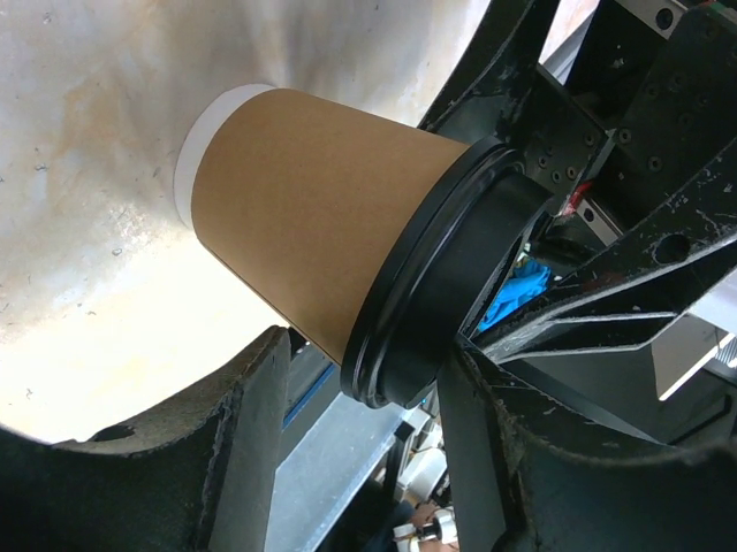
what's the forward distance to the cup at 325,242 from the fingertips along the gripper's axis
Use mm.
8
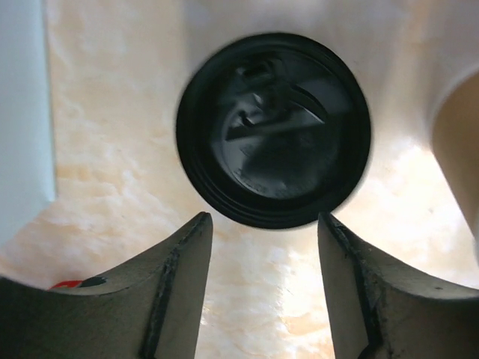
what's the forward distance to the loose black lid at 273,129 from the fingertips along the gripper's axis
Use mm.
38
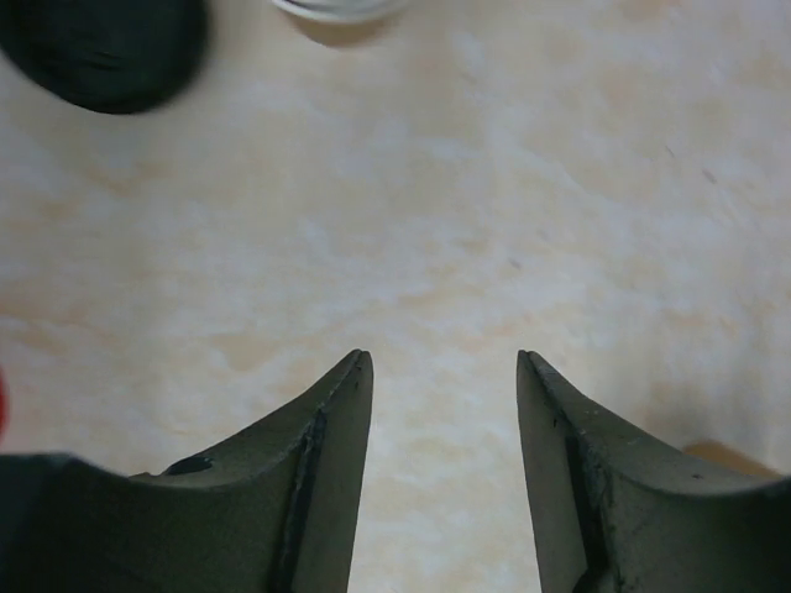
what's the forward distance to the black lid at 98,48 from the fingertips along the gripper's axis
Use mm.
174
